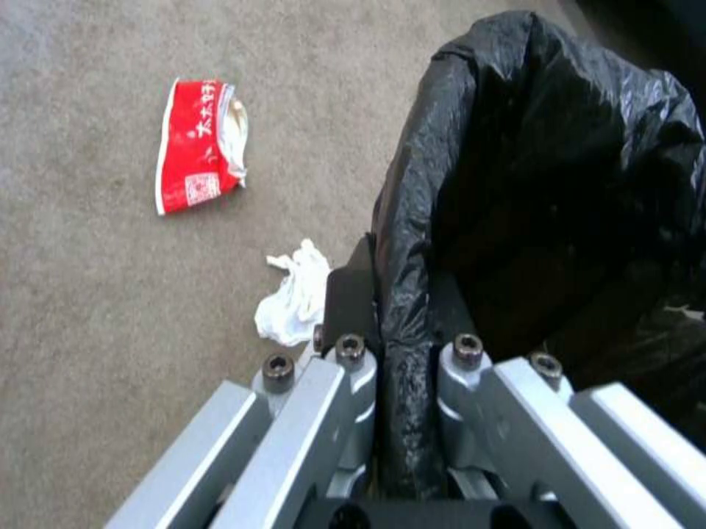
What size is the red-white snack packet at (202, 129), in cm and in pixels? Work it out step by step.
True span: about 14.4 cm
Opposite edges: (199, 202), (204, 81)
Apparent span = sqrt((204 - 199)^2 + (202 - 81)^2) = 121 px
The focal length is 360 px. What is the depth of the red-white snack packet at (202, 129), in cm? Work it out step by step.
Depth = focal length * true span / apparent span = 360 * 14.4 / 121 = 42.8 cm
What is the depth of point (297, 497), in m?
0.06
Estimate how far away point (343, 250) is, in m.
0.47
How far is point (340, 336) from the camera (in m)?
0.10
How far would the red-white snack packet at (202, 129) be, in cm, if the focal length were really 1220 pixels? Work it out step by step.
Depth = focal length * true span / apparent span = 1220 * 14.4 / 121 = 145.2 cm
